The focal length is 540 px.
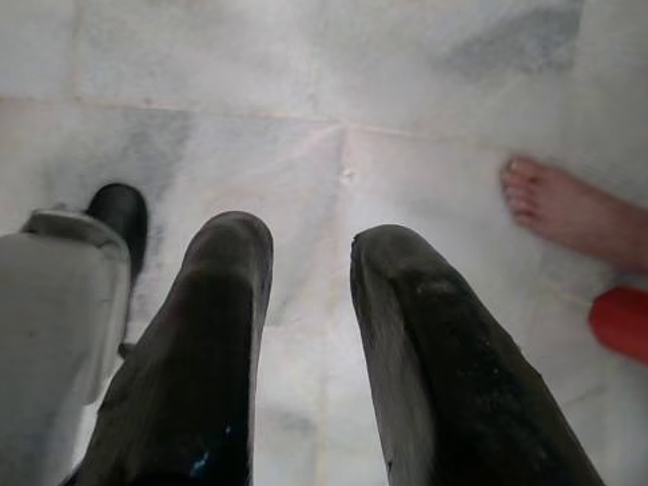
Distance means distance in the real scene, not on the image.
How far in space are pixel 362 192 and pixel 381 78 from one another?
13.8 cm

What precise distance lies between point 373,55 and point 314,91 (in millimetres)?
83

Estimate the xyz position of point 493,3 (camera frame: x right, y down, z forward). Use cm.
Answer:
(20.5, -29.1, 65.6)

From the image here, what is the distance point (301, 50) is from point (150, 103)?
183 millimetres

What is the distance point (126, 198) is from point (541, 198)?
1.582 ft

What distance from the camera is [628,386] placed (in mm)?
820

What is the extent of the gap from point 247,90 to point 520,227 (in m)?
0.375

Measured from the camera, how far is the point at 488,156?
0.685 meters

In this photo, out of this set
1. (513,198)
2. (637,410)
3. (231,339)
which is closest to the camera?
(231,339)

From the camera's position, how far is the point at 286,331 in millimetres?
654

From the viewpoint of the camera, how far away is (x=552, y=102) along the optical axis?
700 millimetres

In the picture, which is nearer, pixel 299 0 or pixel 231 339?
pixel 231 339

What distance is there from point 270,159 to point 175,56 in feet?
0.513

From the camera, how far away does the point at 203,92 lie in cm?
59.4

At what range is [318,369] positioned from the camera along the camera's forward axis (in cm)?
67.1

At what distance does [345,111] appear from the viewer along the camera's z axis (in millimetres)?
634

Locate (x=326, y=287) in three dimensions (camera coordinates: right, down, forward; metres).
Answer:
(0.001, 0.053, 0.657)

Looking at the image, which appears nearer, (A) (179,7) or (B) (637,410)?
(A) (179,7)

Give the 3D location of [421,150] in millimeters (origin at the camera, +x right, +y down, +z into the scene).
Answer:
(116, -113, 662)

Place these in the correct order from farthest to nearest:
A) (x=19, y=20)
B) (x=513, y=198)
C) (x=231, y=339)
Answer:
(x=513, y=198), (x=19, y=20), (x=231, y=339)

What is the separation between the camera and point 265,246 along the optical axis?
0.094 meters

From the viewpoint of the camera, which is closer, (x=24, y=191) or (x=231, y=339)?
(x=231, y=339)

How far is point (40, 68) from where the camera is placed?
1.821ft
